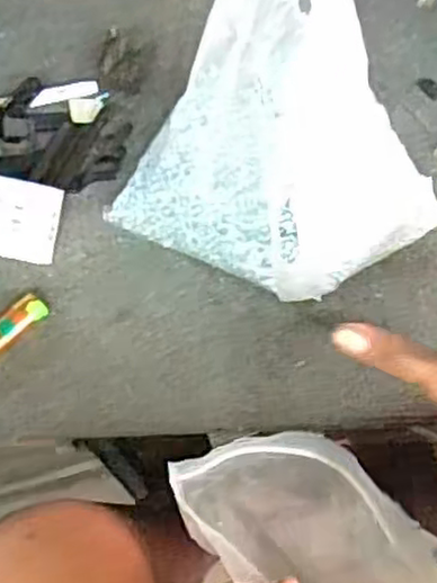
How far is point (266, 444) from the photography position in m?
0.419

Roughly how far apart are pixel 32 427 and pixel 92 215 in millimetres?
181

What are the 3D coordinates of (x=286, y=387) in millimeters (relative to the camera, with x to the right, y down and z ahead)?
(51, 72, 570)

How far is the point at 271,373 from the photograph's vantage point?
576 millimetres

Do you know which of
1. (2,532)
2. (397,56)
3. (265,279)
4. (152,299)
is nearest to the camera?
(2,532)

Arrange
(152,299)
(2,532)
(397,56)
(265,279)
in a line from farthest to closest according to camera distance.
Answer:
(397,56)
(152,299)
(265,279)
(2,532)

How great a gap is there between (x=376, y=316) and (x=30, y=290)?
0.270 m

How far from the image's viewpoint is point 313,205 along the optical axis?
51.5 centimetres

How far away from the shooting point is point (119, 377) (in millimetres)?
596

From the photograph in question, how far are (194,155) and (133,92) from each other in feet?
0.588

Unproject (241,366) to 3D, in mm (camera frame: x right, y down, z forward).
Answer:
(18, 57, 582)

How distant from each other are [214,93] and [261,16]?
0.195 feet

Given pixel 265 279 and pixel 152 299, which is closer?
pixel 265 279

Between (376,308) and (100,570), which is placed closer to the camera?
(100,570)

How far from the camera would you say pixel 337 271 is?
538mm

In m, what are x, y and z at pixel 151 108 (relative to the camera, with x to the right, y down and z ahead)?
(-0.057, -0.159, 0.693)

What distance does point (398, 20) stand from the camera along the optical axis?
72.6 centimetres

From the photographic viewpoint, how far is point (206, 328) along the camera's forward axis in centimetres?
59.7

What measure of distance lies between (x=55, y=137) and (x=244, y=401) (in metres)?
0.283

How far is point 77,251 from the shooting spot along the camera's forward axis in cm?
63.7

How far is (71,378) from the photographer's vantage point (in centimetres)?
59.6

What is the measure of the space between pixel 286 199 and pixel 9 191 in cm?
23.7

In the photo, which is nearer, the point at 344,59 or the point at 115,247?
the point at 344,59
